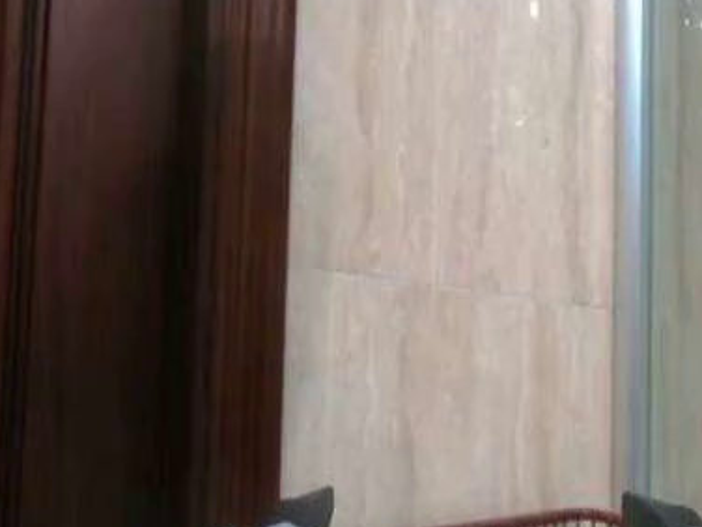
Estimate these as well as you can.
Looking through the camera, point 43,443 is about 602 mm away.
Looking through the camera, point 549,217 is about 765 mm away.
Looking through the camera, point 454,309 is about 688 mm away.
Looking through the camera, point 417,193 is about 677 mm away.
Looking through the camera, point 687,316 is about 897 mm away.
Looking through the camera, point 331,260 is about 626 mm away.
